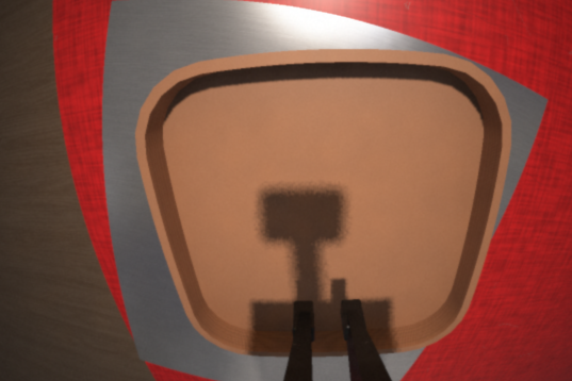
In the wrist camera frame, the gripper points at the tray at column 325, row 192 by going up.
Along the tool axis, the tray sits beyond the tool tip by 6.3cm.
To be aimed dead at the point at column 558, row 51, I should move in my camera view up.
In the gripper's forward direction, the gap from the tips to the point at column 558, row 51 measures 5.8cm.
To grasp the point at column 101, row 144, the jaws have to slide left.
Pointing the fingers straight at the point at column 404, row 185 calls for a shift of 5.1cm to the right and 4.1cm up.
